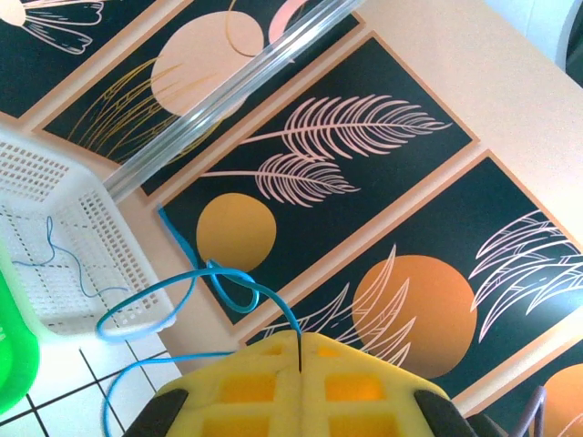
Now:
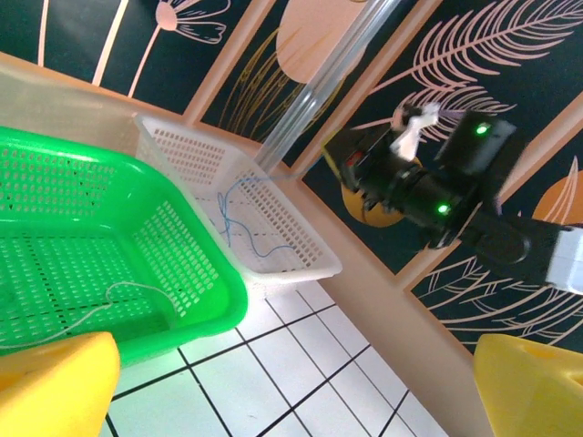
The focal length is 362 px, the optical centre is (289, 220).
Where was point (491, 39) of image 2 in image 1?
[350, 127]
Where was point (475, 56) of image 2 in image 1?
[336, 138]
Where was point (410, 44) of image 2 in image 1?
[285, 108]
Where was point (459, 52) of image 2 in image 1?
[324, 129]
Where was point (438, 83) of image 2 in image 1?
[303, 151]
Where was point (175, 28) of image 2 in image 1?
[22, 25]
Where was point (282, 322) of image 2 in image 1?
[94, 378]
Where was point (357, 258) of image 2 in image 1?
[200, 302]
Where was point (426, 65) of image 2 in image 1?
[296, 132]
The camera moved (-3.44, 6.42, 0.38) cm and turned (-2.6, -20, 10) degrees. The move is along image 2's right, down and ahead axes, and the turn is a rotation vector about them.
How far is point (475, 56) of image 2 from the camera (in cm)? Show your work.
Same point in image 1: (336, 138)
Lens distortion: small
Corrected for the turn = (336, 138) rotated by (2.6, 20, -10) degrees = (458, 91)
Shift in y = 91 - 56 = 35 px
Pixels from centre = 91 - 220 = -129 px
Depth = (focal length · move down - pixels from centre · move ahead) / shift = (362 · 6.42 - (-129) · 0.38) / 35 = (2324.04 - (-49.02)) / 35 = 2373.06 / 35 = 67.8 cm
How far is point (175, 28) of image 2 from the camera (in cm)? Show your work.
Same point in image 1: (22, 25)
Lens distortion: small
Corrected for the turn = (22, 25) rotated by (2.6, 20, -10) degrees = (154, 72)
Shift in y = 72 - 28 = 44 px
Pixels from centre = 72 - 220 = -148 px
Depth = (focal length · move down - pixels from centre · move ahead) / shift = (362 · 6.42 - (-148) · 0.38) / 44 = (2324.04 - (-56.24)) / 44 = 2380.28 / 44 = 54.1 cm
